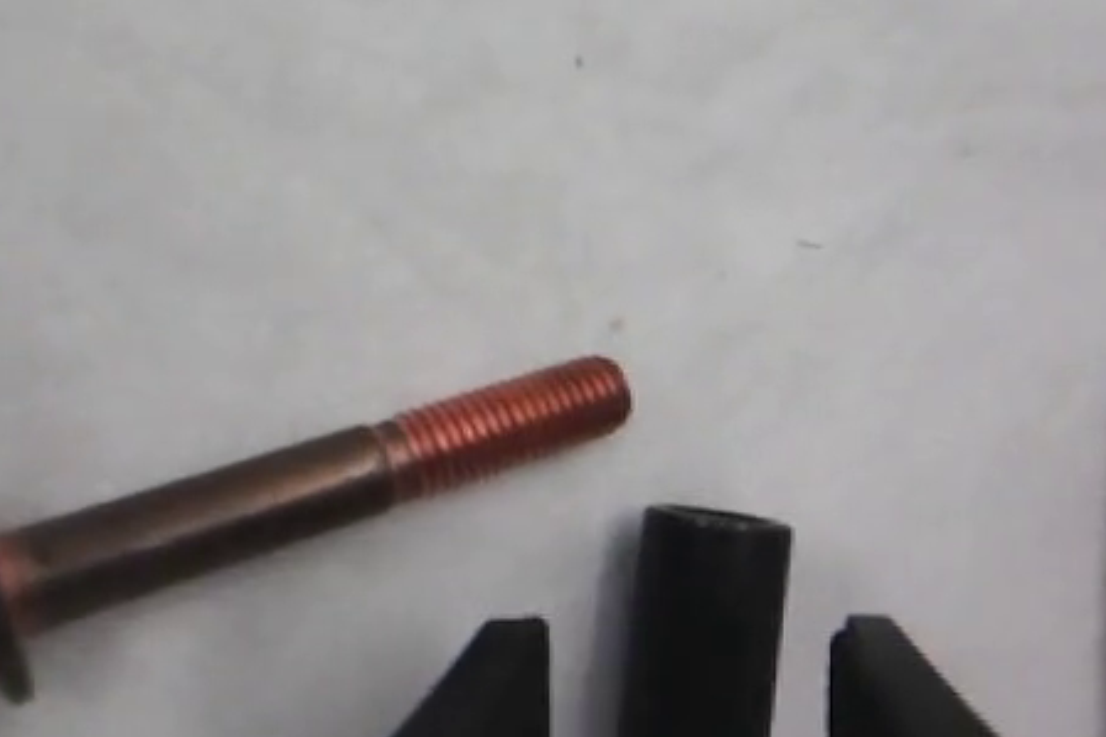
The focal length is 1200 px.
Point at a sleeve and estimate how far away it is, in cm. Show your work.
Pixel: (703, 735)
Edges: (624, 662), (774, 678)
Apparent span = sqrt((774 - 624)^2 + (678 - 662)^2) = 151 px
Physical span ≈ 1.7 cm
Depth = focal length * physical span / apparent span = 1200 * 1.7 / 151 = 13.5 cm
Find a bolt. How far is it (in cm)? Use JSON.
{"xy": [262, 513], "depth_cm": 12.0}
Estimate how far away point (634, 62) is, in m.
0.15
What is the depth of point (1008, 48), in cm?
17.5
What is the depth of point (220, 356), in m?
0.13
